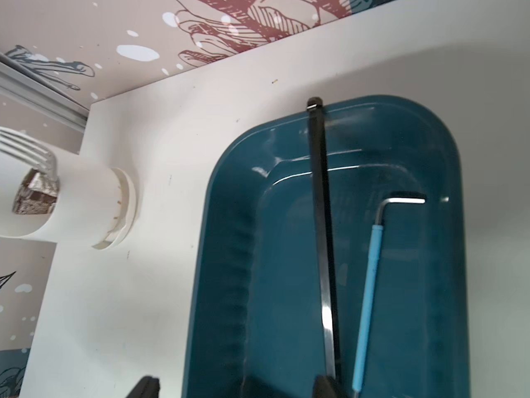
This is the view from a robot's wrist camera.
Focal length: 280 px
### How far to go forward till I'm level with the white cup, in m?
0.25m

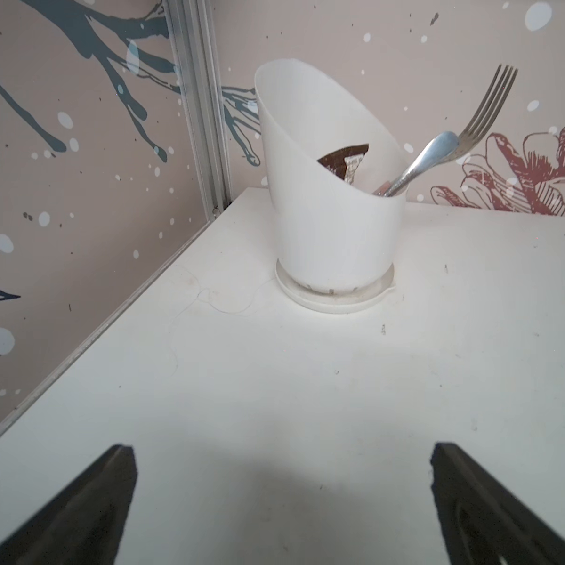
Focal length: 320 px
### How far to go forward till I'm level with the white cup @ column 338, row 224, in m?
0.16m

